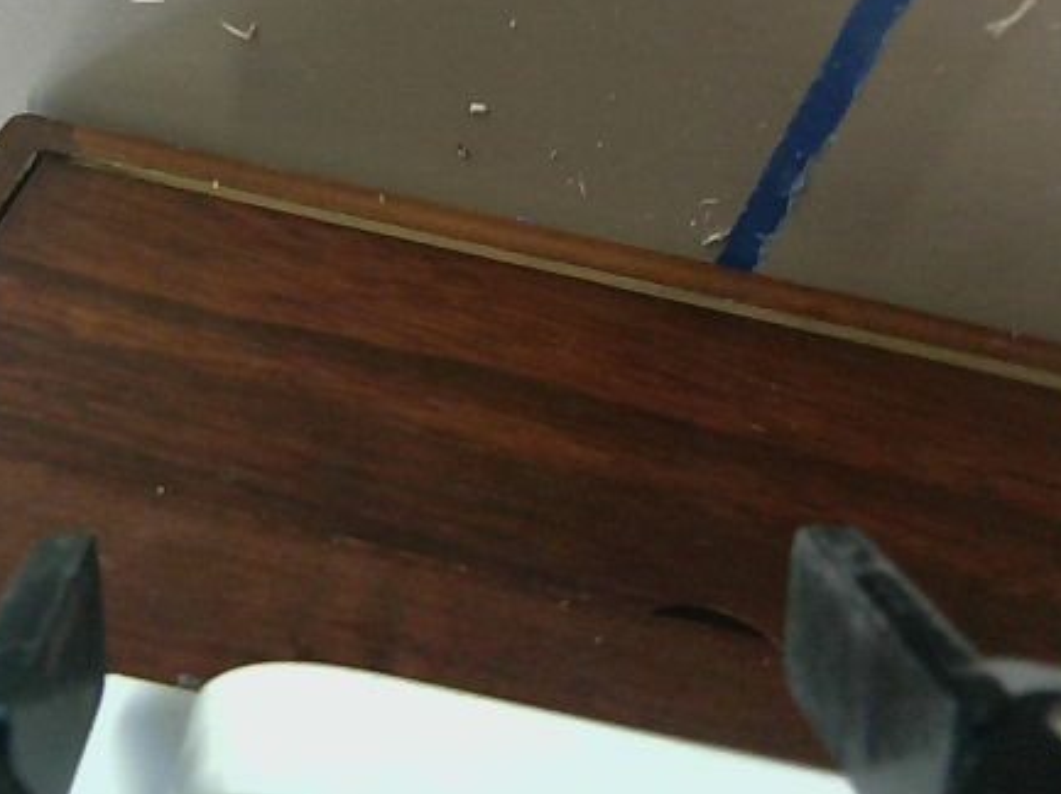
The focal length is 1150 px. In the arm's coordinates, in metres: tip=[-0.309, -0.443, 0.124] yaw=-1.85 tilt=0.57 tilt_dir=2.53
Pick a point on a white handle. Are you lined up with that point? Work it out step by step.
White handle: pixel (498, 756)
Spot straight below the gripper: (535, 49)
Gap right in the picture ≈ 0.011 m (as if seen from straight overhead; perspective puts the point's pixel left of the landing spot)
Gap up in the picture ≈ -0.022 m
Picture right, in the arm's axes = (cos(yaw), sin(yaw)) = (cos(-1.85), sin(-1.85)) = (-0.276, -0.961)
Picture up, in the arm's axes = (-sin(yaw), cos(yaw)) = (0.961, -0.276)
Move = gap right × picture right + gap up × picture up = 0.011 × (-0.276, -0.961) + (-0.022) × (0.961, -0.276) = (-0.024, -0.004) m
Target = tip + move = (-0.309, -0.443) + (-0.024, -0.004) = (-0.333, -0.447) m
Distance to move = √((-0.024)² + (-0.004)²) = 0.024 m
Lined up (within 0.02 m)? 0.024 ≥ 0.02, so no
